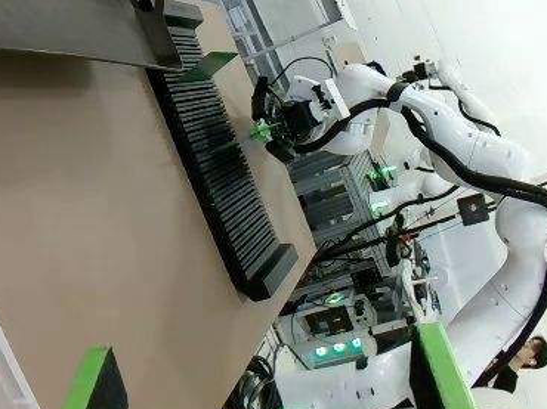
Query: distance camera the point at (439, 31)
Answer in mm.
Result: Approximately 3359 mm
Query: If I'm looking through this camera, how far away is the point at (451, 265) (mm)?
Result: Approximately 2941 mm
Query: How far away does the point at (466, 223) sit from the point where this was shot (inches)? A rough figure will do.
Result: Approximately 106 in
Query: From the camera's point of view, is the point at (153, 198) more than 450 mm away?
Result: Yes
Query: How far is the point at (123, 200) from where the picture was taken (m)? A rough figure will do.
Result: Approximately 0.60 m
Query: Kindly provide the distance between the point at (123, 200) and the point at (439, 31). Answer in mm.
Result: Approximately 3255 mm
